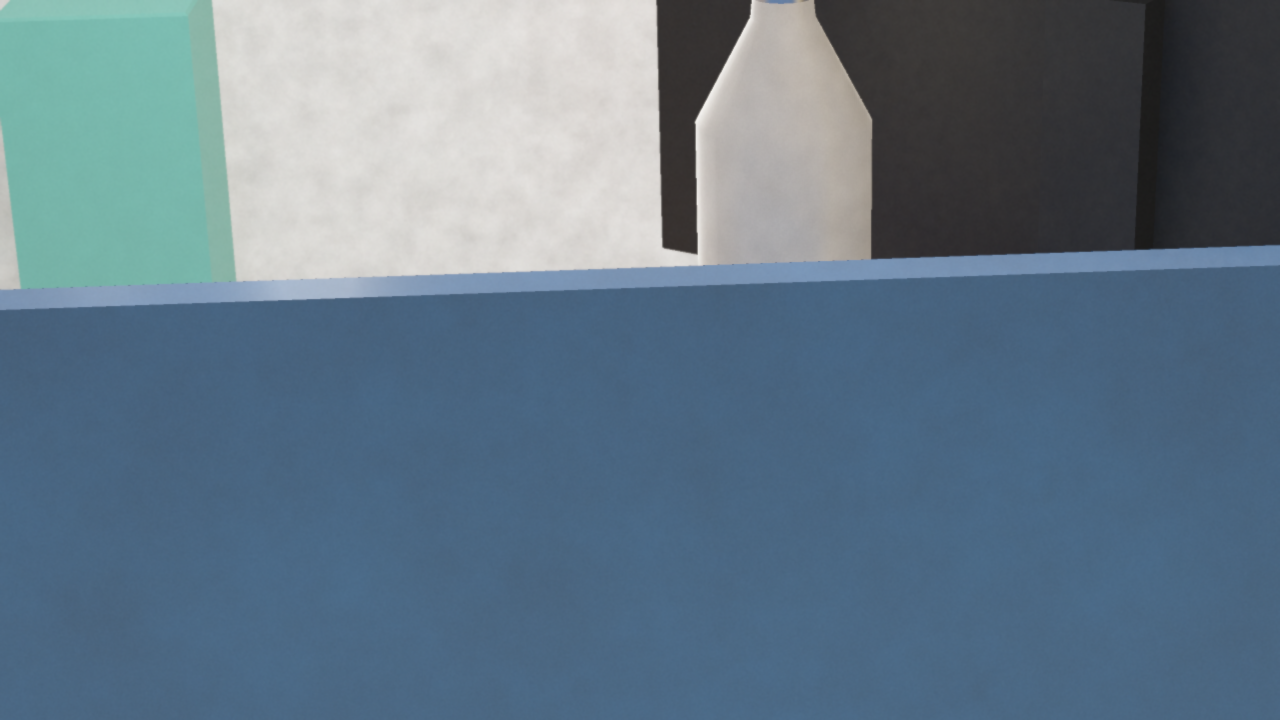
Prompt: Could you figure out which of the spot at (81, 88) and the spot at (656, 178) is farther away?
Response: The spot at (656, 178)

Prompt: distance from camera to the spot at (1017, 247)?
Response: Approximately 1.4 meters

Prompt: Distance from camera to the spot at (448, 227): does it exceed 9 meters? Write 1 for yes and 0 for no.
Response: 0

